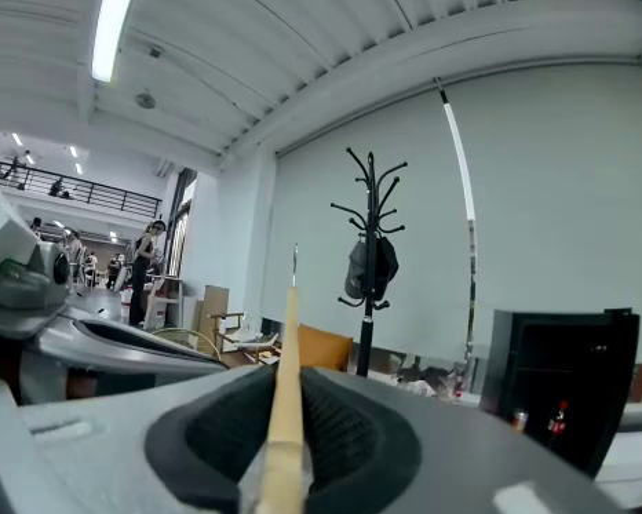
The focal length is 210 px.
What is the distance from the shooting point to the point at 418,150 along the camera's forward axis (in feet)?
4.242

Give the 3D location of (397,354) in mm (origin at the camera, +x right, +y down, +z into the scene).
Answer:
(593, 730, 1472)

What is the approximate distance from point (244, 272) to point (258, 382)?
6.554 feet

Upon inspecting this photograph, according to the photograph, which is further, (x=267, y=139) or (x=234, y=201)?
(x=234, y=201)

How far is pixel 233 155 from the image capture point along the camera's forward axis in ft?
8.128

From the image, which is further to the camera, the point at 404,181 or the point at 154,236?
the point at 154,236

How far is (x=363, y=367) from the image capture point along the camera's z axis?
2.672ft

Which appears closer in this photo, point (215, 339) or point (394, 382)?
point (394, 382)

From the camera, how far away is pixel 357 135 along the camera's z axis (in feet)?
5.314

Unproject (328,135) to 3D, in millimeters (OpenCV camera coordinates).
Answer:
(95, -1143, 1828)

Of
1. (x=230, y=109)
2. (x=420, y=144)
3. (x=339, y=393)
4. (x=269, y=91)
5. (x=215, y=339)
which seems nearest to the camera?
(x=339, y=393)

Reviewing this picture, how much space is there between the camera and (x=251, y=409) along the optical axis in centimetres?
8.0

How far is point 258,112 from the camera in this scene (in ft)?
6.589

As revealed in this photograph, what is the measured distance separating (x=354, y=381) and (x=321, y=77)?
2220 millimetres

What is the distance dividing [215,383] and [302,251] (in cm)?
172.0

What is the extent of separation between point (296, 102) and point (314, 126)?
28.5 cm

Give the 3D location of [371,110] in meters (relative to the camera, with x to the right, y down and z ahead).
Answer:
(0.452, -1.221, 1.560)

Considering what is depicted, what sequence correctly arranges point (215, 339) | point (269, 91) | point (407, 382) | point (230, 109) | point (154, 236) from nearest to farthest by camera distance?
point (407, 382), point (215, 339), point (269, 91), point (230, 109), point (154, 236)

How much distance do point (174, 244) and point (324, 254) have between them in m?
5.680

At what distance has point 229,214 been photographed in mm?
2389

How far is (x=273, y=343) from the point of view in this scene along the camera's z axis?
1.345 meters

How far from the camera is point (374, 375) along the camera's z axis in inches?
58.19

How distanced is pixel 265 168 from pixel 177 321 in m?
2.401
